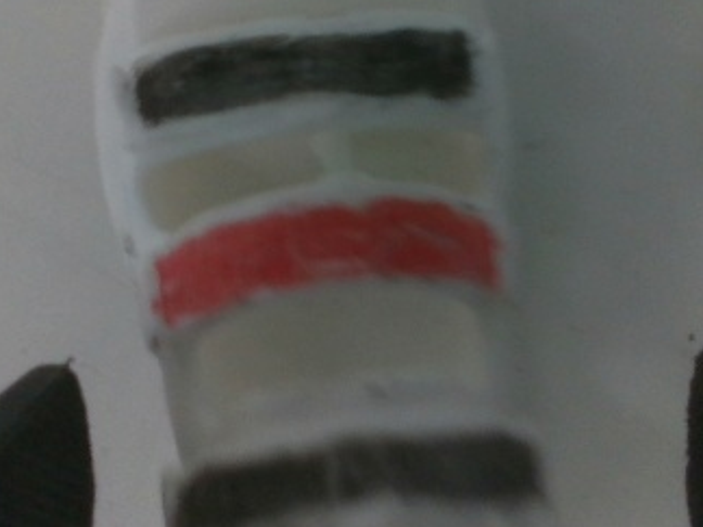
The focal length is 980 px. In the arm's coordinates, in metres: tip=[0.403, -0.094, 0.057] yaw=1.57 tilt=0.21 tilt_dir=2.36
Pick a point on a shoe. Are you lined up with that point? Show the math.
Shoe: pixel (311, 176)
Spot straight below the gripper: (390, 432)
Gap right in the picture: about -0.007 m
Gap up in the picture: about 0.030 m
Picture right, in the arm's axes = (cos(yaw), sin(yaw)) = (cos(1.57), sin(1.57)) = (0.001, 1.000)
Picture up, in the arm's axes = (-sin(yaw), cos(yaw)) = (-1.000, 0.001)
Move = gap right * picture right + gap up * picture up = -0.007 * (0.001, 1.000) + 0.030 * (-1.000, 0.001) = (-0.030, -0.007) m
New position = tip + move = (0.403, -0.094) + (-0.030, -0.007) = (0.373, -0.101) m
Length of the move = sqrt((-0.030)^2 + (-0.007)^2) = 0.031 m
Lined up (within 0.02 m)? 0.031 >= 0.02, so no
